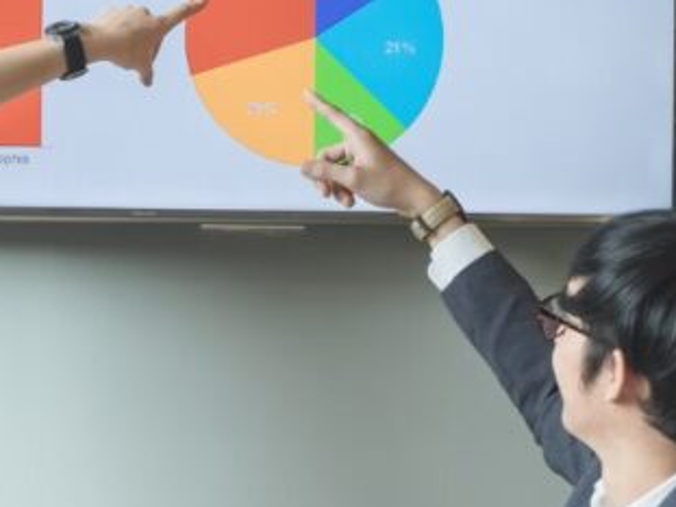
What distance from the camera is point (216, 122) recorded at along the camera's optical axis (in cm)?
301

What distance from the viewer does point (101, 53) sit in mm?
2929

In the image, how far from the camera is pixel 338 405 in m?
3.08

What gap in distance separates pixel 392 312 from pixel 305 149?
26cm

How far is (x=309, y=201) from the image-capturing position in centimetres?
302

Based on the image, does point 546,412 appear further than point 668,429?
Yes

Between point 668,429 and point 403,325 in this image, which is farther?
point 403,325

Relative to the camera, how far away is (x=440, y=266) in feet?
9.20

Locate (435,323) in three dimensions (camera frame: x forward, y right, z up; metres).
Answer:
(3.08, 0.13, -0.10)

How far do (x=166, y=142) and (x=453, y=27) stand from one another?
16.3 inches

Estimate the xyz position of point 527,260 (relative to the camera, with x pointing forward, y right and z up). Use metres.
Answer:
(3.09, 0.26, -0.01)

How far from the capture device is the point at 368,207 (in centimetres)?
303

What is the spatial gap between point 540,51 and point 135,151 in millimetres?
558

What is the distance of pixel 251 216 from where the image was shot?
3.01 metres

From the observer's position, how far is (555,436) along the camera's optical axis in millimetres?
2746

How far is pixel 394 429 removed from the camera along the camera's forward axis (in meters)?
3.08

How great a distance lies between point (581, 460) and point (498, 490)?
0.37m

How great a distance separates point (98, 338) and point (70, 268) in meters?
0.10

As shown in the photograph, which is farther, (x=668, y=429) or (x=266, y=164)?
(x=266, y=164)

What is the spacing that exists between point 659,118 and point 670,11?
5.6 inches

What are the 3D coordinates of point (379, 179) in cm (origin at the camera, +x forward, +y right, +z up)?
(289, 5, 9)
